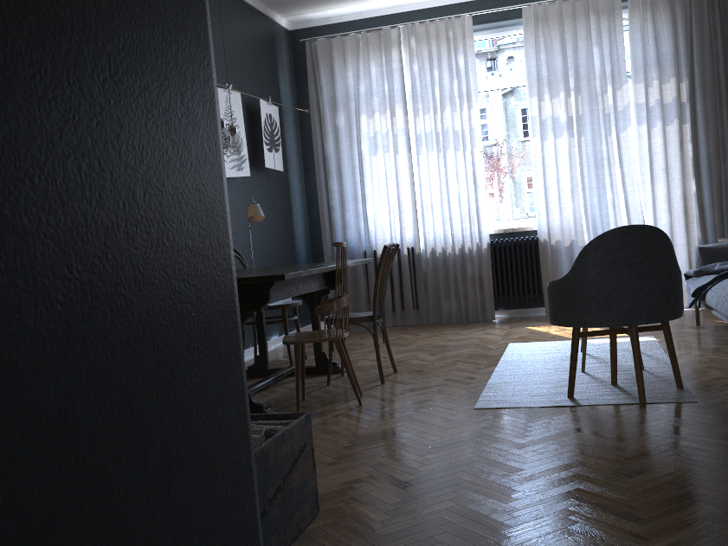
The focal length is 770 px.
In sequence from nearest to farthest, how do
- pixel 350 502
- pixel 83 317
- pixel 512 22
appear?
pixel 83 317 < pixel 350 502 < pixel 512 22

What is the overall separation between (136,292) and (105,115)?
315mm

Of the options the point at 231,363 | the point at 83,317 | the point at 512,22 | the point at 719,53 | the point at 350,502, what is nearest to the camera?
the point at 83,317

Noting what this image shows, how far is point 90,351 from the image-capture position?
1.26m

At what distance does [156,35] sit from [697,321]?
5022 mm

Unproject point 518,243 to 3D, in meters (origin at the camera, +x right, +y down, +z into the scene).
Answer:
(1.41, -0.27, 6.95)

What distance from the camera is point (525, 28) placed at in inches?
267

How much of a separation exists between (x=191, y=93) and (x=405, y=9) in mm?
5977

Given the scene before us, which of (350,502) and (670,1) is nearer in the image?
(350,502)

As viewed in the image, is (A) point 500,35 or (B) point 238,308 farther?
(A) point 500,35

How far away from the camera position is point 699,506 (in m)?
2.17

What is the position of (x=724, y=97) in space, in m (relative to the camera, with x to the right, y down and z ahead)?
(3.00, -1.46, 6.33)

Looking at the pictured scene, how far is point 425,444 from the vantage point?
311cm

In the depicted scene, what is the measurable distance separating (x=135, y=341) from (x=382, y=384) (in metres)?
3.17

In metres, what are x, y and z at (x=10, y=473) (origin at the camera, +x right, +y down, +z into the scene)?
(-0.49, 0.28, 1.07)

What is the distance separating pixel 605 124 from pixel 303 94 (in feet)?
9.45

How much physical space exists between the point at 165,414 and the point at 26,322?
0.41 meters

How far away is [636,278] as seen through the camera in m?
3.40

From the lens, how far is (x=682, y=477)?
2.43m

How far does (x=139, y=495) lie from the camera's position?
136cm

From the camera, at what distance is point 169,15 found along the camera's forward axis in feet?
5.23

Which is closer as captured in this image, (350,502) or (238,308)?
(238,308)

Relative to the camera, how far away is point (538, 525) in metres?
2.15
